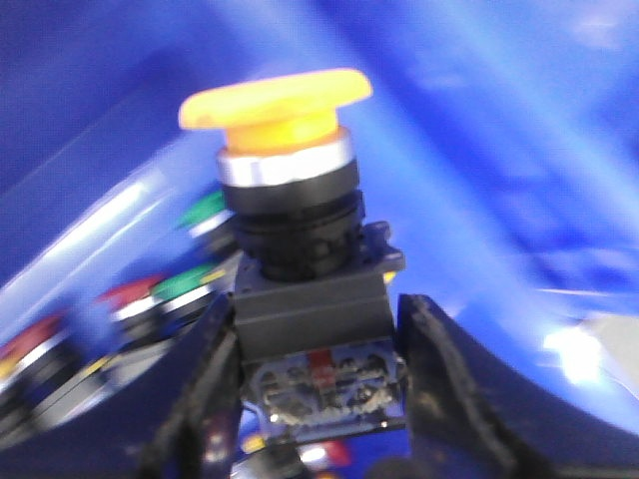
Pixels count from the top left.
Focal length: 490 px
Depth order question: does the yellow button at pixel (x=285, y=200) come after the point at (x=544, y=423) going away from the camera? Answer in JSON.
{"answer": true}

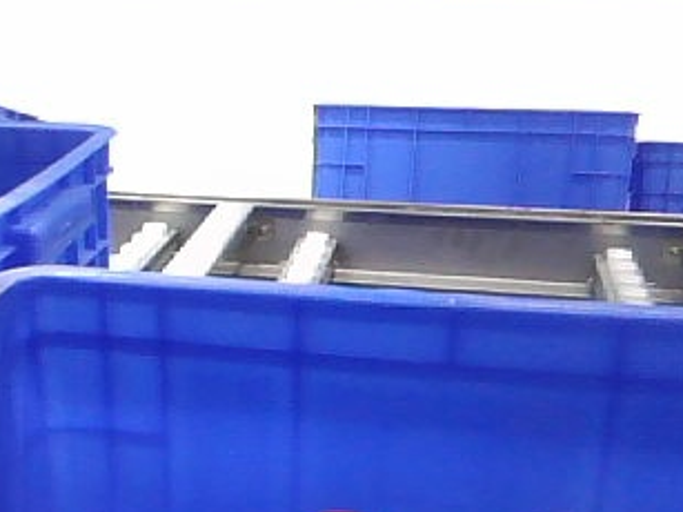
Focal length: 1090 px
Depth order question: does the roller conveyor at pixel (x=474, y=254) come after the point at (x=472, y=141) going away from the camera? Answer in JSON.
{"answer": false}

